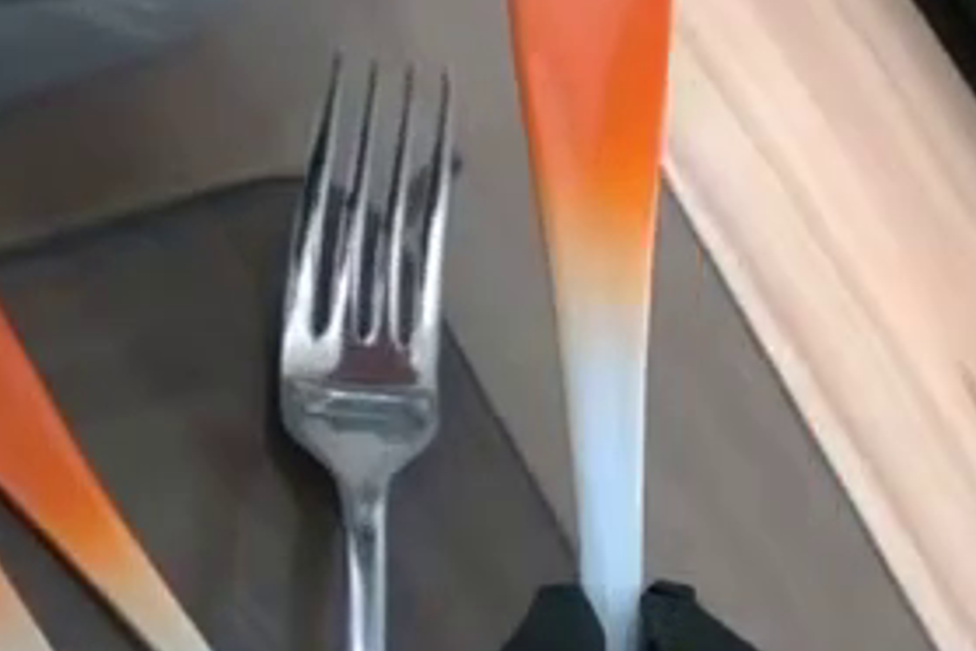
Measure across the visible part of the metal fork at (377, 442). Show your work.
Actual size: about 2.2 cm
Endpoints: (293, 437), (426, 446)
Apparent size = sqrt((426 - 293)^2 + (446 - 437)^2) = 133 px
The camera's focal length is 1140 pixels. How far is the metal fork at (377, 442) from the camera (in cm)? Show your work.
Distance from the camera = focal length * actual size / apparent size = 1140 * 2.2 / 133 = 18.9 cm
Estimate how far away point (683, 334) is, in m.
0.241
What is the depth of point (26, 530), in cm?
15.9
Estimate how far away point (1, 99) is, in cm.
18.2
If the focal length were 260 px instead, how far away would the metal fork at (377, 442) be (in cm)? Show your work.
Distance from the camera = focal length * actual size / apparent size = 260 * 2.2 / 133 = 4.3 cm
